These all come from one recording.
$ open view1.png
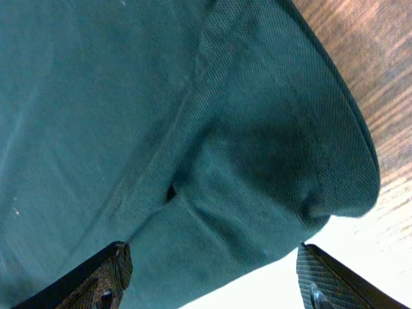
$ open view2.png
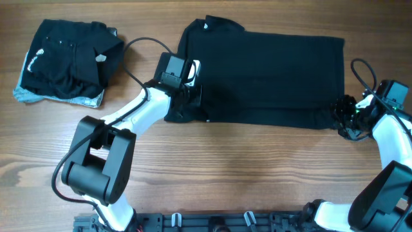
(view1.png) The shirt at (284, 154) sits 5.1 centimetres from the gripper's fingertips.
